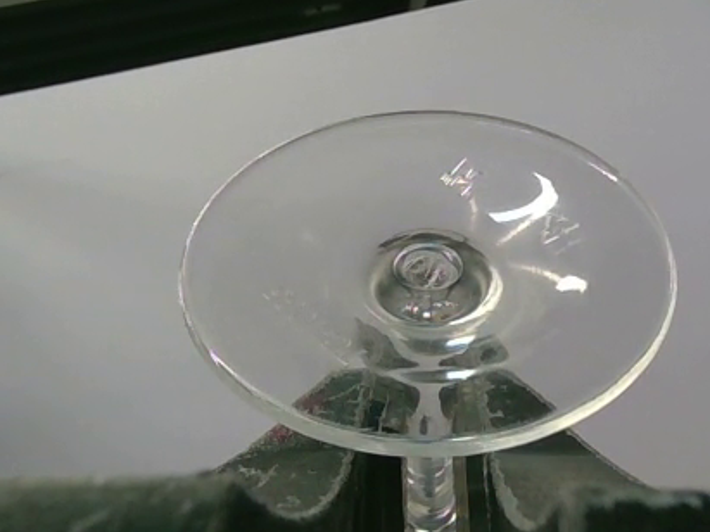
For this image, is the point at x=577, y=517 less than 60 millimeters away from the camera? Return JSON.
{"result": true}
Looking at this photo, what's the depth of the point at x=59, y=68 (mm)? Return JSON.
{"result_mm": 2781}
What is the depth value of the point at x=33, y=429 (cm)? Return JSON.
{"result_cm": 77}
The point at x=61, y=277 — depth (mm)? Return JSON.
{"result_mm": 810}
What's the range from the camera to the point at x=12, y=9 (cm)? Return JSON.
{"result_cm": 245}
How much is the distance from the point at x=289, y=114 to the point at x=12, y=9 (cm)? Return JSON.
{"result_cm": 198}
